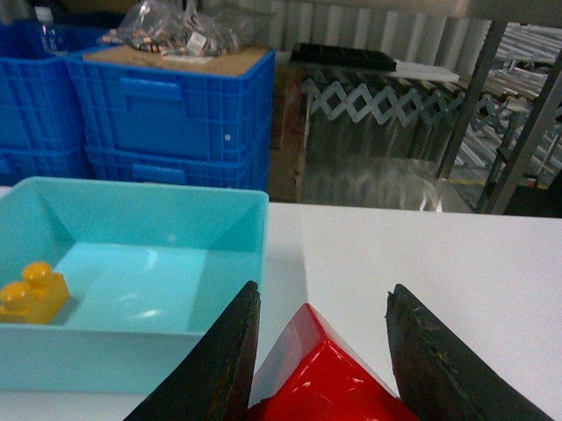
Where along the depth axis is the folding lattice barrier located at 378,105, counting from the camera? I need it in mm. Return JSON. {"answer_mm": 1519}
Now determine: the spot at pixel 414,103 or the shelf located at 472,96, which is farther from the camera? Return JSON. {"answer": "spot at pixel 414,103"}
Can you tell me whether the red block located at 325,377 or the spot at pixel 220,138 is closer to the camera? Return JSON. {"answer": "red block located at 325,377"}
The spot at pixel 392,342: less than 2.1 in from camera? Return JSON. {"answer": false}
